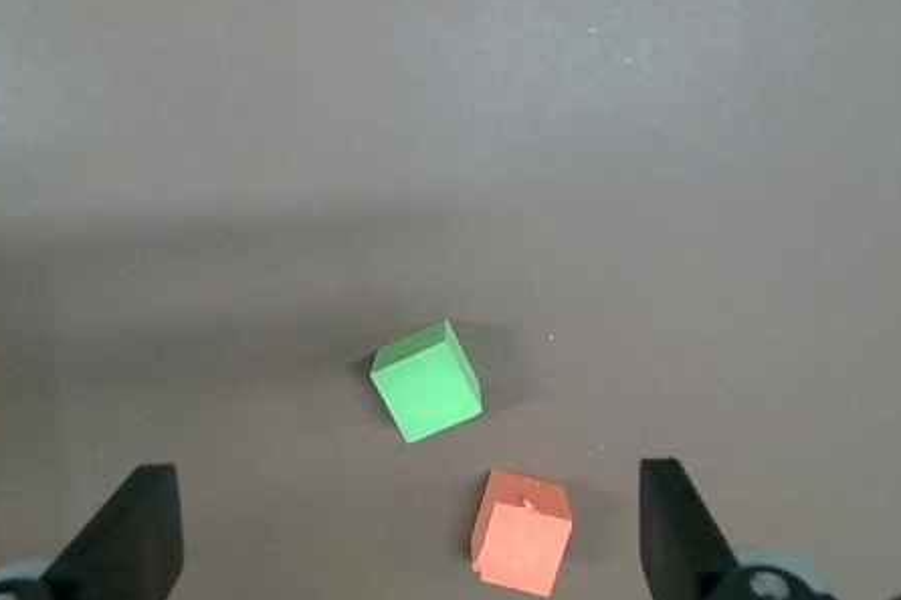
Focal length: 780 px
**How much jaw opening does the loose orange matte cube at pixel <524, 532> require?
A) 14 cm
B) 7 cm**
B) 7 cm

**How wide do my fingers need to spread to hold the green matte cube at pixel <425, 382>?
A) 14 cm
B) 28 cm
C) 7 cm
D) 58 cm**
C) 7 cm

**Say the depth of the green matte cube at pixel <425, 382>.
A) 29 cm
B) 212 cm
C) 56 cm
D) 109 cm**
C) 56 cm

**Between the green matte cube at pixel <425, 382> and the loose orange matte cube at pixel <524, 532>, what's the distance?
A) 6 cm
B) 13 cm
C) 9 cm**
B) 13 cm

